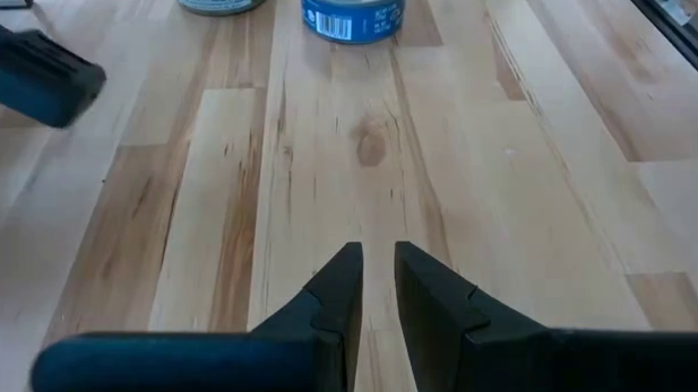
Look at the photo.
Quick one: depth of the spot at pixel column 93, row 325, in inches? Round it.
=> About 6 in.
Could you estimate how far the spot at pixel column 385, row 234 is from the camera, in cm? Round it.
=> About 19 cm.
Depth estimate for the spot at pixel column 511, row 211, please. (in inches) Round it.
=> About 8 in.
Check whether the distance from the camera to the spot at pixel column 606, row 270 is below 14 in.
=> Yes.
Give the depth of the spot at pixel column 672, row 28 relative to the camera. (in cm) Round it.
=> About 30 cm.
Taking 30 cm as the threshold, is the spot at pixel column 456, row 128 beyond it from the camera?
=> No.
